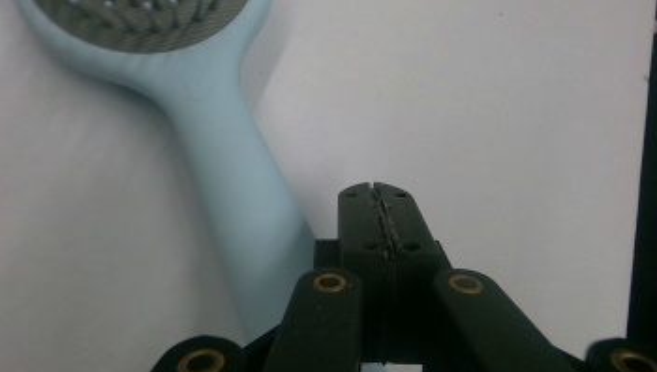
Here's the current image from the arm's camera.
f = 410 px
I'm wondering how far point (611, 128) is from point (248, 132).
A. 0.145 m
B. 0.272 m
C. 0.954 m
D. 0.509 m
A
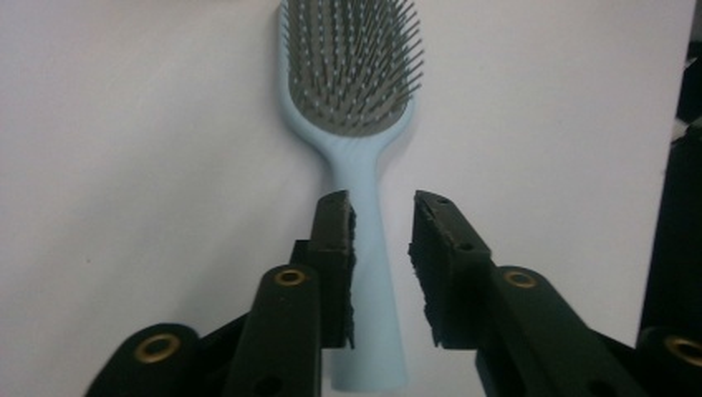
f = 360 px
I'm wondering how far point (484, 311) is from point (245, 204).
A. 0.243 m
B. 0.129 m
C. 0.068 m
B
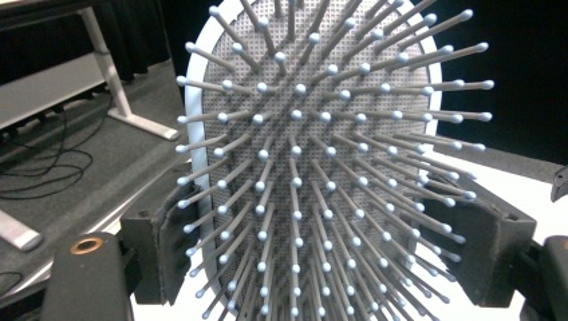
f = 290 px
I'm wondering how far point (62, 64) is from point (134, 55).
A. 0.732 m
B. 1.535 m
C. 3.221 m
A
